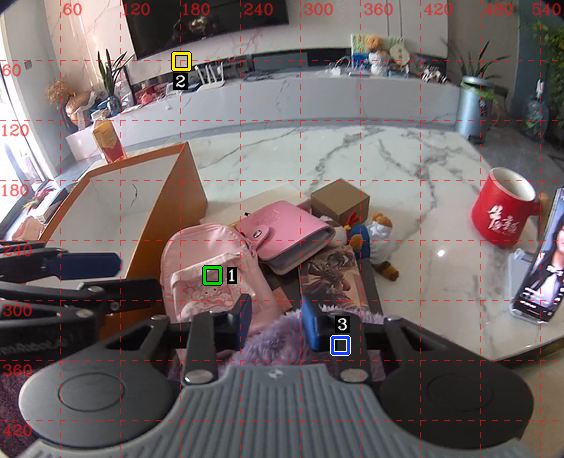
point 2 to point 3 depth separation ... 155.9 centimeters
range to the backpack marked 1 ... 21.5 centimeters
